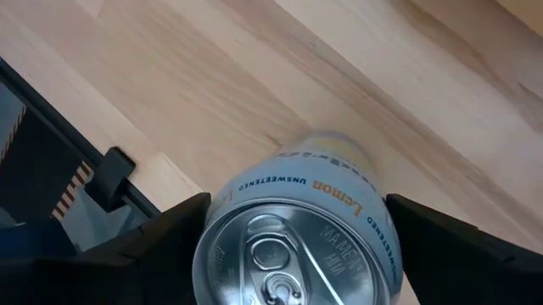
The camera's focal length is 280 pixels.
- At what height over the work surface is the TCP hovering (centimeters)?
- 6.7 cm.
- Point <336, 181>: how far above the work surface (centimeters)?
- 9.1 cm.
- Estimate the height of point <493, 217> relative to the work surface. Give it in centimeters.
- 0.0 cm.
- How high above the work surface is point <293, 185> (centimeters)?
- 9.8 cm.
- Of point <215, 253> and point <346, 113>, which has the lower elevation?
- Point <346, 113>.
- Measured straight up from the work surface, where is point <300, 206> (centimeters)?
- 10.2 cm.
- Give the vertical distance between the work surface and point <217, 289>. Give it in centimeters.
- 10.4 cm.
